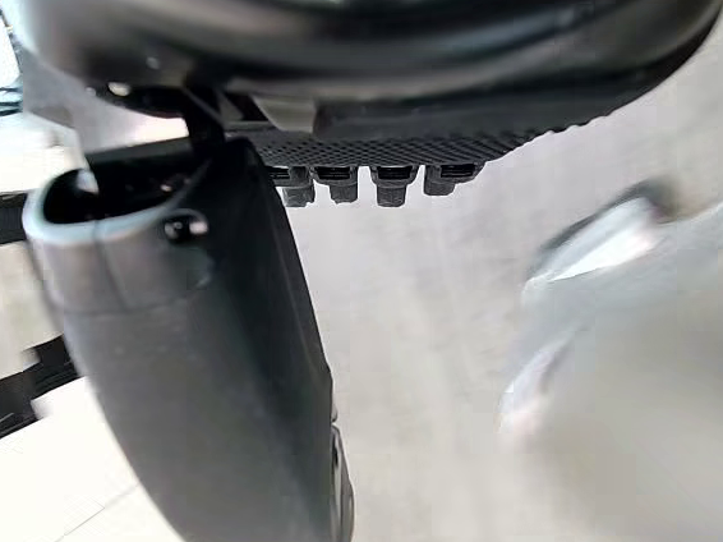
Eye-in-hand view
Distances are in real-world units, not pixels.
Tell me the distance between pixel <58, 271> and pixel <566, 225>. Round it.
It comes to 64 cm.
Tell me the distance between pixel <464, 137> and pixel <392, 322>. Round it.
It comes to 75 cm.
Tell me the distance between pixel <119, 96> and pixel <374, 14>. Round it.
It comes to 3 cm.
